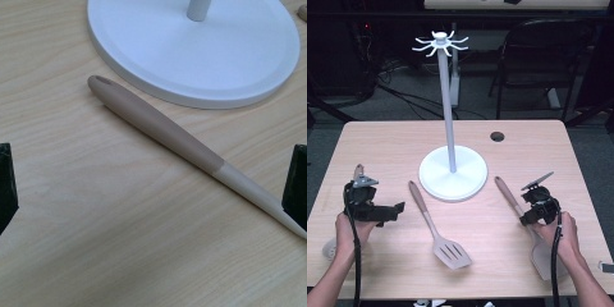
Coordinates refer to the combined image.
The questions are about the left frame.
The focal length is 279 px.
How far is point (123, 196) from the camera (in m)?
0.189
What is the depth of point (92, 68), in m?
0.238
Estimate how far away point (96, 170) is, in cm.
19.5
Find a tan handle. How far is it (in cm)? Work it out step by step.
Pixel: (160, 128)
Endpoints: (89, 80), (221, 166)
Span in the image = √((221 - 89)² + (166 - 80)²) = 158 px
Physical span ≈ 11.5 cm
Distance from the camera = focal length · physical span / span in the image = 279 · 11.5 / 158 = 20.3 cm
